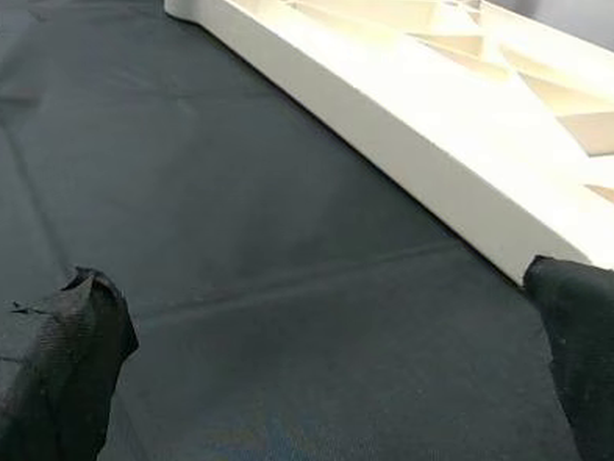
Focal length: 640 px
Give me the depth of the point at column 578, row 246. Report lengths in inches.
10.8
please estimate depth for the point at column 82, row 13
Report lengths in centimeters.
52.5
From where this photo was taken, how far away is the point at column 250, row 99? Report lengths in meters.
0.433
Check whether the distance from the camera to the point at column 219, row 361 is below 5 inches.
no
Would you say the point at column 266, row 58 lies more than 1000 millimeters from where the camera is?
no
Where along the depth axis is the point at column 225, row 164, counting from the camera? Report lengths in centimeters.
34.3
